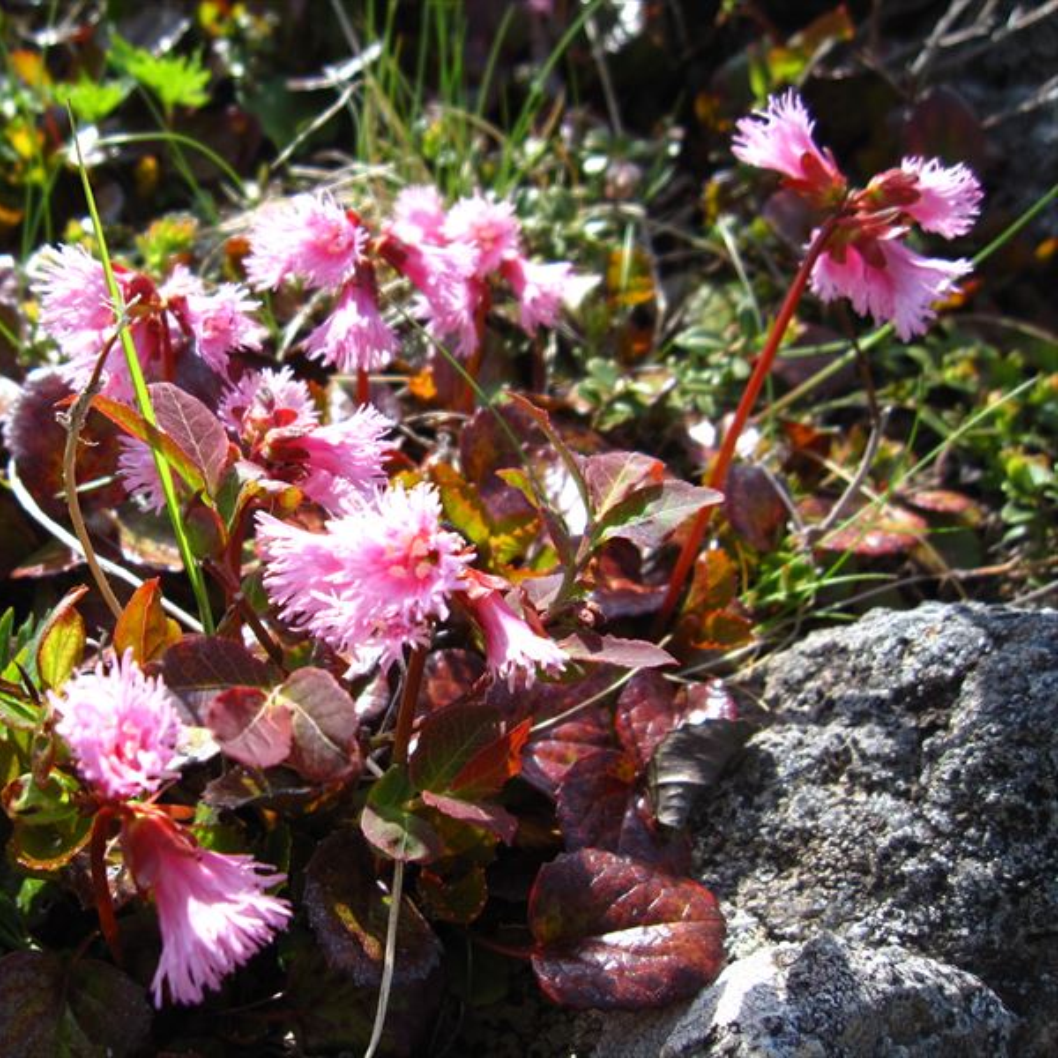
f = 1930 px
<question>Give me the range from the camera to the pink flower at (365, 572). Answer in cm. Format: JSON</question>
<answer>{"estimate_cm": 19.2}</answer>
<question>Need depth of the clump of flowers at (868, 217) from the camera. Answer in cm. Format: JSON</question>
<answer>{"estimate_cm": 23.0}</answer>
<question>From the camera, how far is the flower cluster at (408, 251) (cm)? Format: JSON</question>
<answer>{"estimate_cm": 24.3}</answer>
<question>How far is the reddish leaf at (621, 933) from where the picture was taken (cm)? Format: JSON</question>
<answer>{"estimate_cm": 21.6}</answer>
